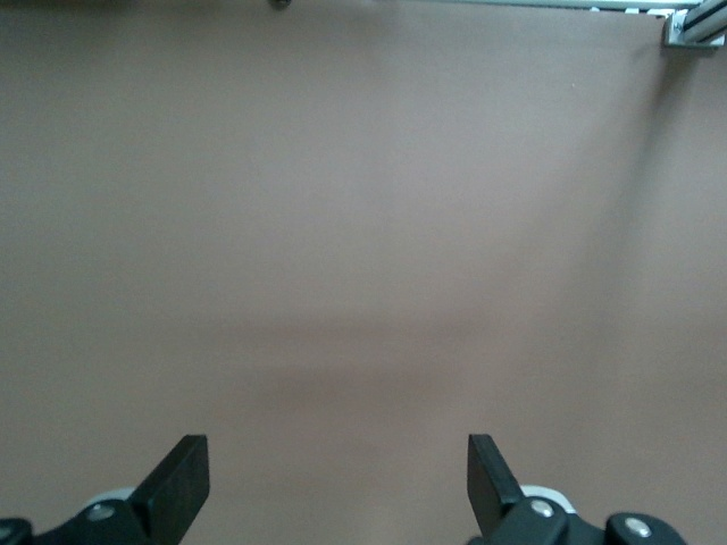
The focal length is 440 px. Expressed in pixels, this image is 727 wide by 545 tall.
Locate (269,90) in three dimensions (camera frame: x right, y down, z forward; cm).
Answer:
(-13.0, -25.0, 58.6)

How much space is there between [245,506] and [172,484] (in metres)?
0.613

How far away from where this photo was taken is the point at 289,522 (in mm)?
657

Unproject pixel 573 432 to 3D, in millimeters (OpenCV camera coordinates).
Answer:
(310, 233, 658)

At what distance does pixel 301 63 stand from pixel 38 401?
1.971ft

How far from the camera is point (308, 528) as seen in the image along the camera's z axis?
2.163 ft

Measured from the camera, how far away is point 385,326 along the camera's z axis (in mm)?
630

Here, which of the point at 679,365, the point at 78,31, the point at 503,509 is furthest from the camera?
the point at 679,365

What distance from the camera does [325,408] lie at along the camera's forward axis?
0.640 metres

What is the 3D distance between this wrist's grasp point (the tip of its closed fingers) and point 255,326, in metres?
0.482

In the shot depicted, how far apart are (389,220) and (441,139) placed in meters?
0.132

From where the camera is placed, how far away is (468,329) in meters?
0.634

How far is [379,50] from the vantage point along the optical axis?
1.918 feet

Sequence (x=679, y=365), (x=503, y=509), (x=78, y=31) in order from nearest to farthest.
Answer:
(x=503, y=509) → (x=78, y=31) → (x=679, y=365)

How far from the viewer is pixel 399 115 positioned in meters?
0.596

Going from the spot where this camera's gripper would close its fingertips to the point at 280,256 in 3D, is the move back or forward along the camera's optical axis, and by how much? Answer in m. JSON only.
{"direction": "forward", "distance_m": 0.448}

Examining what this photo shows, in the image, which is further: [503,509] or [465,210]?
[465,210]

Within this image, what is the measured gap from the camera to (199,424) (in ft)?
2.084

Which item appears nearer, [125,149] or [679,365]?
[125,149]

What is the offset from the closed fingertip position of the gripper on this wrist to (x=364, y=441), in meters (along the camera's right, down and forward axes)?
(0.006, 0.179, 0.483)

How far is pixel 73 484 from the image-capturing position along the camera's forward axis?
63.8 centimetres

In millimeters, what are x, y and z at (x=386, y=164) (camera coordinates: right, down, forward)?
(27, -155, 603)

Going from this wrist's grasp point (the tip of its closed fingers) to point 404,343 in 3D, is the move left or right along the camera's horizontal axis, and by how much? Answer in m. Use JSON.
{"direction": "right", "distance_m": 0.065}

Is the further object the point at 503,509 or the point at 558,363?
the point at 558,363

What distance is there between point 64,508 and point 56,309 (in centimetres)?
29.6

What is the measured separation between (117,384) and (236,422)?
0.583 ft

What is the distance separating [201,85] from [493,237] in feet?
1.467
